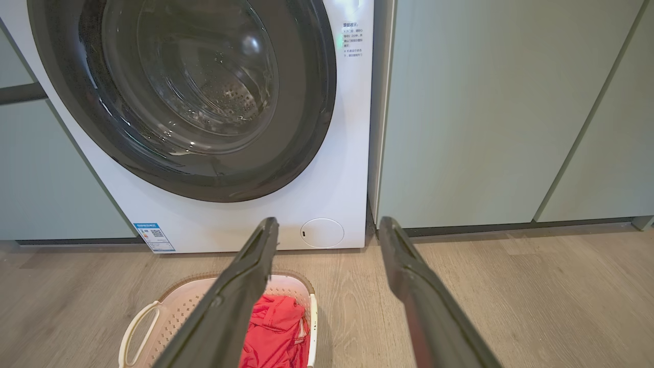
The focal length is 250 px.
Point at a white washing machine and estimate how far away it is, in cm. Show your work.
Position in the image: (207, 91)
Edge pixels: (66, 126), (369, 126)
Span in the image = 369 - 66 = 303 px
Physical span ~ 59.8 cm
Depth = focal length * physical span / span in the image = 250 * 59.8 / 303 = 49.3 cm
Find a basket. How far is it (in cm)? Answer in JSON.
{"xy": [287, 284], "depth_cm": 48.7}
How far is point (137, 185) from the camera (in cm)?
55.9
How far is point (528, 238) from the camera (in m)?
0.70
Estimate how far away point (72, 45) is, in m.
0.38
